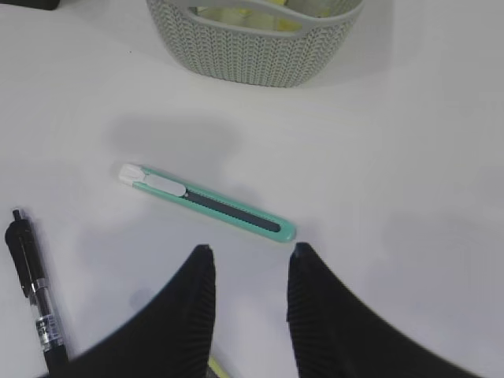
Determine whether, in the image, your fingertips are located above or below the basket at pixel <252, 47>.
Below
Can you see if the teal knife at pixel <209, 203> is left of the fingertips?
Yes
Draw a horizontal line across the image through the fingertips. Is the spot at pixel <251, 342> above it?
No
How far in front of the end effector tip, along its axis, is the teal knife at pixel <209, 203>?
13.7 centimeters
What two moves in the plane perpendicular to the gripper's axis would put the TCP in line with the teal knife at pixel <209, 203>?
Left by 2.6 centimeters and down by 5.7 centimeters
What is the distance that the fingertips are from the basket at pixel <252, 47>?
17.2 centimeters
